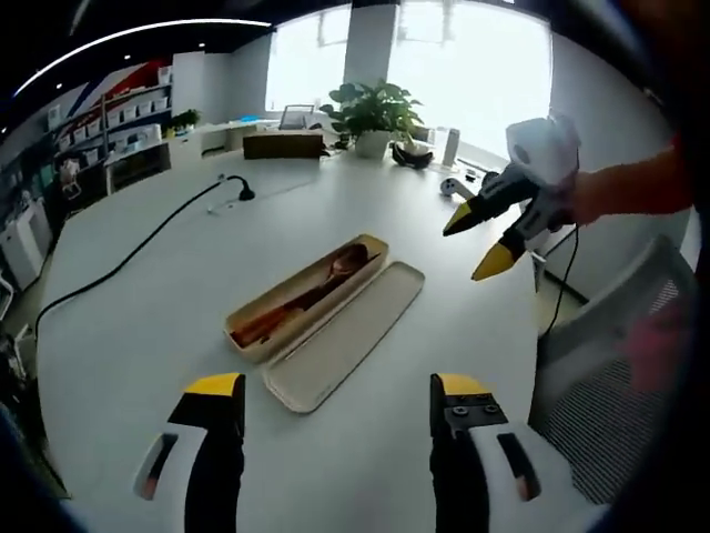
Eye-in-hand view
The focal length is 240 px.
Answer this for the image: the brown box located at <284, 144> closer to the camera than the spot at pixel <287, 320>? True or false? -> false
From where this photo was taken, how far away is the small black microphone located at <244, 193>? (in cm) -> The depth is 45 cm.
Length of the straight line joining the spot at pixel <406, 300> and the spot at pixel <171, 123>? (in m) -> Roughly 3.49 m in a straight line.
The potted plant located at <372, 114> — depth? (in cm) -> About 77 cm from the camera.
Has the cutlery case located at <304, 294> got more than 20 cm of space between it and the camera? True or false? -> true
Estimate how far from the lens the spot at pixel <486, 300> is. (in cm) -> It's roughly 30 cm from the lens.
